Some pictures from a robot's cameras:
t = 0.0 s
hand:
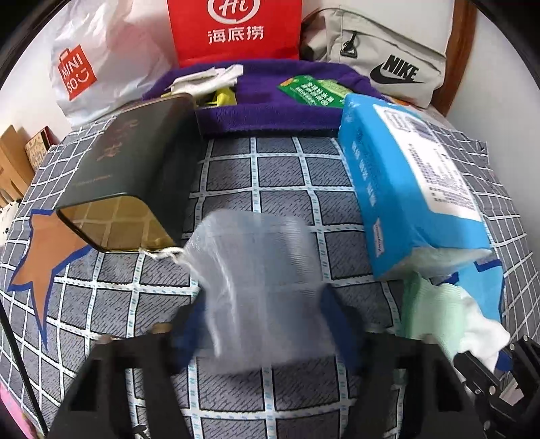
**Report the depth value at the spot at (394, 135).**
around 11.3 cm

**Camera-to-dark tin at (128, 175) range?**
around 8.3 cm

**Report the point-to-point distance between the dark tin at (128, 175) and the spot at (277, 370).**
around 12.7 cm

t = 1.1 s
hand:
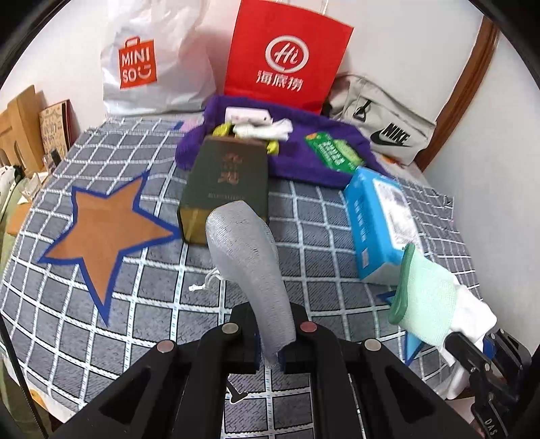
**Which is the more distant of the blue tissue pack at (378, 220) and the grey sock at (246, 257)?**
the blue tissue pack

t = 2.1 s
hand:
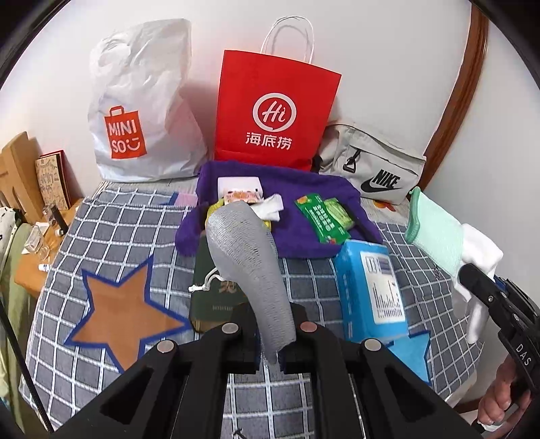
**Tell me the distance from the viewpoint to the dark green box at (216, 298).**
around 20.2 cm

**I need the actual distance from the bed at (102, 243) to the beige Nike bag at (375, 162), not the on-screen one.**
around 59.7 cm

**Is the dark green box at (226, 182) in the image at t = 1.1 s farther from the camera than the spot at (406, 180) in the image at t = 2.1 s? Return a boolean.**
false

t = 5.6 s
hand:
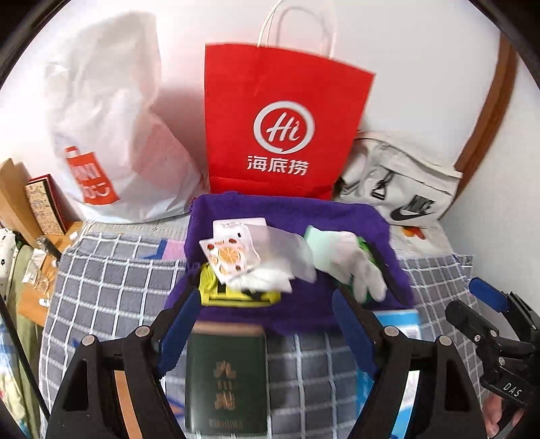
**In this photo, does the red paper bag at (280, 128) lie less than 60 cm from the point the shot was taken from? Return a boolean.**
true

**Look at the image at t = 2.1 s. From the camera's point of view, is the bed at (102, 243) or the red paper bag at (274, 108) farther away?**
the red paper bag

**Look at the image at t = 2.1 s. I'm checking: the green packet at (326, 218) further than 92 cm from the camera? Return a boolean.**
false

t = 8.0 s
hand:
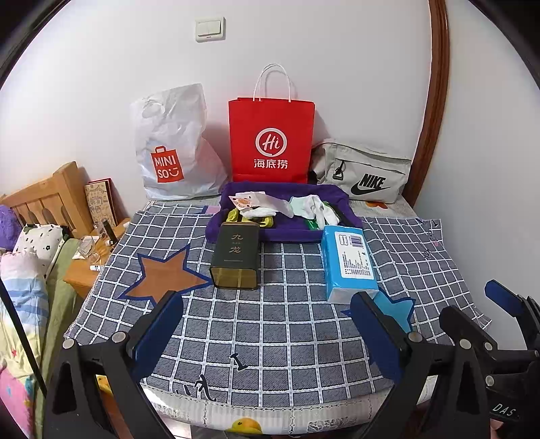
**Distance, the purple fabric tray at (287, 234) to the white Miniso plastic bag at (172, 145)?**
around 34.6 cm

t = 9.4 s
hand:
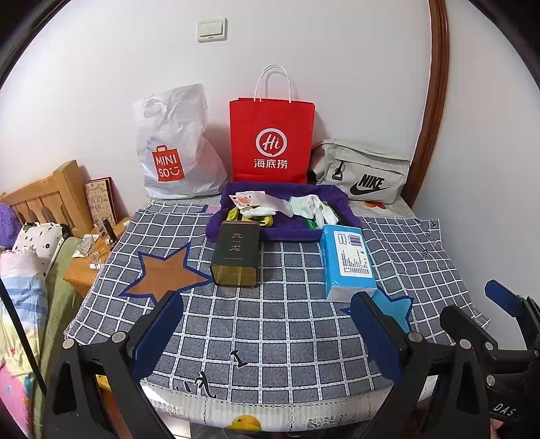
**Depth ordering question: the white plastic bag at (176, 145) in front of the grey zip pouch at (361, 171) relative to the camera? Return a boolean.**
true

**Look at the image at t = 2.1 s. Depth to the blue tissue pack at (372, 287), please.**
around 25.5 cm

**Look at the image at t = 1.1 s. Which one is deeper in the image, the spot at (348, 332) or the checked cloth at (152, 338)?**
the spot at (348, 332)

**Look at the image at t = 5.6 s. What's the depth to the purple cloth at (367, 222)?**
around 36.1 cm

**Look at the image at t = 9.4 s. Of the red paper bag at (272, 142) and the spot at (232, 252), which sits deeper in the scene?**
the red paper bag at (272, 142)

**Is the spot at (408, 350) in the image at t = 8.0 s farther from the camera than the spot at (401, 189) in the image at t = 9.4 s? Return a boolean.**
false

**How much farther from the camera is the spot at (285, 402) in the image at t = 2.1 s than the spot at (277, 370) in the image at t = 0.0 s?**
9.2 cm

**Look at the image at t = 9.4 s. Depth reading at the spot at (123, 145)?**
around 59.3 cm

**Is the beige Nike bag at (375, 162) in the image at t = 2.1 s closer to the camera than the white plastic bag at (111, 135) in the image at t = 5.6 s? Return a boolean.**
false

